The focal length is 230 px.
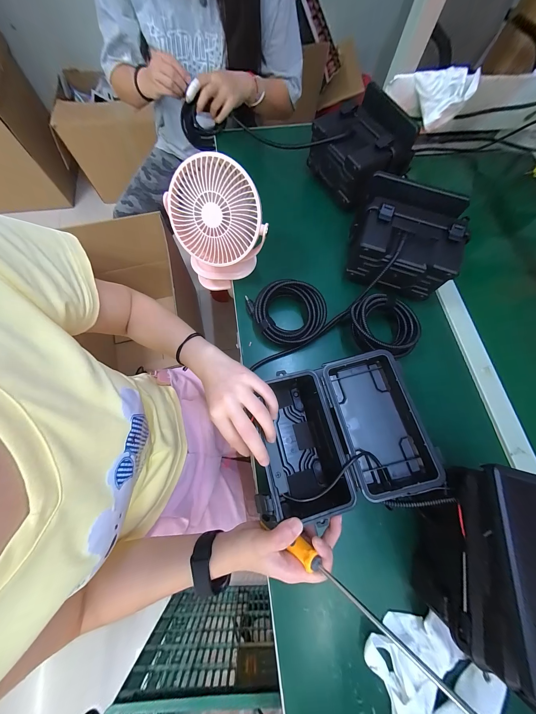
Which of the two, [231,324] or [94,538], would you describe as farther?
[231,324]

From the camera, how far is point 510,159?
26.04 inches

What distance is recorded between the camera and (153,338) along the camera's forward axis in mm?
375

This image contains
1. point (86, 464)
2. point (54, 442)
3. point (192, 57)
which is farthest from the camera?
point (192, 57)

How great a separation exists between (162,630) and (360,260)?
3.645ft

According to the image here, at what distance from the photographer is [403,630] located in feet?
0.962

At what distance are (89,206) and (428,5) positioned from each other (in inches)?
68.06

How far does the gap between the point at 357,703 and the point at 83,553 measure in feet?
1.227

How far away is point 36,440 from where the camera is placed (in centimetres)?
16.3

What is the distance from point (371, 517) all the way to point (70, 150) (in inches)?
80.65

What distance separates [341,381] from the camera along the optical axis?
34.4cm

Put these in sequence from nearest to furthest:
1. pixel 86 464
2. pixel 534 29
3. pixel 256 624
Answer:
1. pixel 86 464
2. pixel 256 624
3. pixel 534 29

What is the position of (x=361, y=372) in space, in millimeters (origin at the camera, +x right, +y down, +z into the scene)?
(141, 23, 346)

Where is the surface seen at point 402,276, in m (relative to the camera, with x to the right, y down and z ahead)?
(0.234, -0.139, 0.397)

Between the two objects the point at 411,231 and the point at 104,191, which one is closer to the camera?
the point at 411,231

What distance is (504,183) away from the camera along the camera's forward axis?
2.241 ft

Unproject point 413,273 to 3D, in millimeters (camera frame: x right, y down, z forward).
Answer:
(244, -141, 384)

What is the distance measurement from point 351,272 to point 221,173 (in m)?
0.271

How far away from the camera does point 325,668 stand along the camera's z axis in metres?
0.298

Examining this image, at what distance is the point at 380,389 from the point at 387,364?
0.124 ft

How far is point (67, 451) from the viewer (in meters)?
0.183

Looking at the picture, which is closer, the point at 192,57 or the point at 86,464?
the point at 86,464

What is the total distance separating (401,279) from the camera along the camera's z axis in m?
0.405
